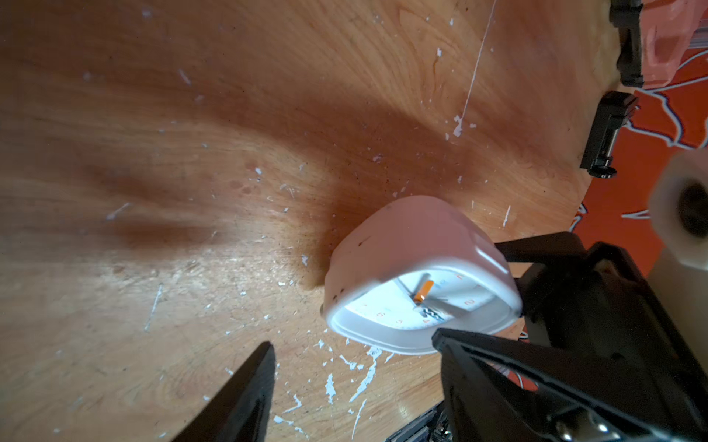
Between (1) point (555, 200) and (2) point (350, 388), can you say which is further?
(1) point (555, 200)

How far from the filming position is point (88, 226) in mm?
87

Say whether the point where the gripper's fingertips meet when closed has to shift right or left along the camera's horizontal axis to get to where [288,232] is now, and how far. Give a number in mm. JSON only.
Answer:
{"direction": "left", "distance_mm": 38}

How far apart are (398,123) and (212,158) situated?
0.106 m

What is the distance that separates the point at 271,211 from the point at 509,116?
0.234 meters

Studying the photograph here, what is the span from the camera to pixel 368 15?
12.1 centimetres

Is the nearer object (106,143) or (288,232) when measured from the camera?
(106,143)

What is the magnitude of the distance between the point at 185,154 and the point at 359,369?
0.685 feet

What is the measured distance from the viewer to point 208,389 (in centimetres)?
13.6

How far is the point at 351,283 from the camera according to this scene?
125 millimetres

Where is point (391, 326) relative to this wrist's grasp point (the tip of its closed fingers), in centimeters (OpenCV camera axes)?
(2.4, 2.5, 8.3)

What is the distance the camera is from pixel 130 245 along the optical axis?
0.313ft

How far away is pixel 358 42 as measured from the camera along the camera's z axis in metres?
0.123

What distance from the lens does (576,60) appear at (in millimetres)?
286

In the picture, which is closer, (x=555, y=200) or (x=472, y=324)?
(x=472, y=324)

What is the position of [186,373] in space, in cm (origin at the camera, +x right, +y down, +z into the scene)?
(-8.7, 7.6, 12.6)

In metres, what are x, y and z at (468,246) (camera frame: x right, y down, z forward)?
(0.057, 0.016, 0.129)

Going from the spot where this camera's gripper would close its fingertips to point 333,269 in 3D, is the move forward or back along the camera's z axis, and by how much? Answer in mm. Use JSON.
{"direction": "forward", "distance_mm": 45}

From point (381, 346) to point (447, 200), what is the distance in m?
0.124

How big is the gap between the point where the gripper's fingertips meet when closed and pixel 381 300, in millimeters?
70

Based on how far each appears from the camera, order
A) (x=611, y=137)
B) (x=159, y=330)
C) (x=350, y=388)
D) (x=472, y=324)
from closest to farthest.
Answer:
1. (x=159, y=330)
2. (x=472, y=324)
3. (x=350, y=388)
4. (x=611, y=137)

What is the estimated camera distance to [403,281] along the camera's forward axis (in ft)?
0.523

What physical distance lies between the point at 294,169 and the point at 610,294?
0.182 m

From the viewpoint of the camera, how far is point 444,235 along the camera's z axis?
12.8 cm

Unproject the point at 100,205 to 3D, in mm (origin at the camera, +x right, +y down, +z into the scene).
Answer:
(-90, -3, 87)

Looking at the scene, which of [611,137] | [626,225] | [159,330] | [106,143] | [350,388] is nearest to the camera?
[106,143]

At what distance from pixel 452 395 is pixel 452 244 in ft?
0.202
